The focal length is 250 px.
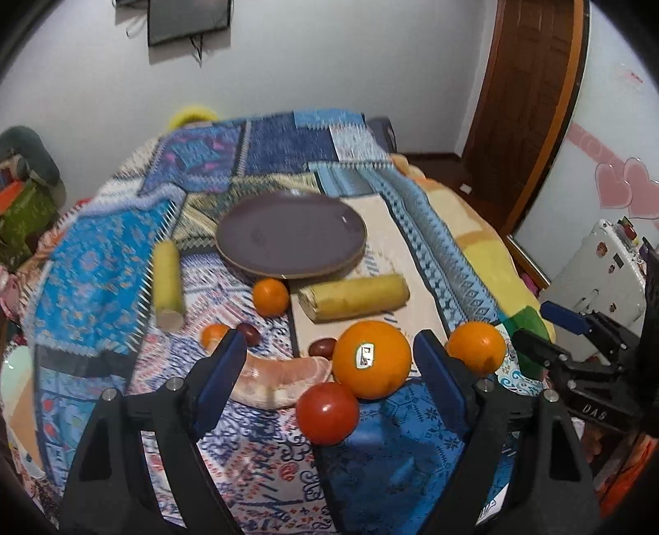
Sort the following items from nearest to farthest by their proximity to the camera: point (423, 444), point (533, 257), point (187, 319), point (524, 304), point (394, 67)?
point (423, 444)
point (187, 319)
point (524, 304)
point (533, 257)
point (394, 67)

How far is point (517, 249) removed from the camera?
3.685 ft

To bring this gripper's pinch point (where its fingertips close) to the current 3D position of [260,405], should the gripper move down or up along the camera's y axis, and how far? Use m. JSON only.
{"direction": "down", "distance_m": 0.077}

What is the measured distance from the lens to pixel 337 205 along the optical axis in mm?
367

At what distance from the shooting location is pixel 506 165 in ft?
4.882

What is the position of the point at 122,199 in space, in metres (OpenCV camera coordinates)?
(-0.383, -0.122, 0.339)

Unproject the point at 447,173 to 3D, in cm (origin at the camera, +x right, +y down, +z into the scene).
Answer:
(95.9, -75.4, 182.1)

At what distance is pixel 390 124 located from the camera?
4.378ft

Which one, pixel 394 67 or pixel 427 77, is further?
pixel 427 77

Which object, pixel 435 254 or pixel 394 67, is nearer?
pixel 435 254

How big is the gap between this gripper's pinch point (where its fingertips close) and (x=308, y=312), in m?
0.118

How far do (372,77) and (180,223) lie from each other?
1467 millimetres

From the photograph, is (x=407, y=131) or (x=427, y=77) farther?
(x=407, y=131)

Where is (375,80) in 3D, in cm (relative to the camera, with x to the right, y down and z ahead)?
(27.6, -113.0, 122.8)

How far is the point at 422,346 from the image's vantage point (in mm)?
99

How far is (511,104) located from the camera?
1.226 m

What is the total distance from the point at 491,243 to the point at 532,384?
9.89 inches

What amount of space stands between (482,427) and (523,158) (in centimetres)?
203.8

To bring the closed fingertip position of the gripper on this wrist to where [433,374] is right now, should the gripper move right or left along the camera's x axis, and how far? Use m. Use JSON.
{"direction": "right", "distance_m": 0.040}

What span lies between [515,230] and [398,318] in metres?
1.309

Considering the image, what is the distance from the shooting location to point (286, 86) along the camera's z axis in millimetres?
1087

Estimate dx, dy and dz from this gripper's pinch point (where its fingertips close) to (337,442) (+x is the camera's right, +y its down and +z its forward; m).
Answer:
(0.005, 0.095, 0.023)

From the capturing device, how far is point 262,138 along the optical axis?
0.527 m

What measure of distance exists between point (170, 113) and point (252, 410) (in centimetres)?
136.2

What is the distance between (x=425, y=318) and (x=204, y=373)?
241mm

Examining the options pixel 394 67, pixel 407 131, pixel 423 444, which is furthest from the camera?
pixel 407 131

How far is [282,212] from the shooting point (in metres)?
0.356
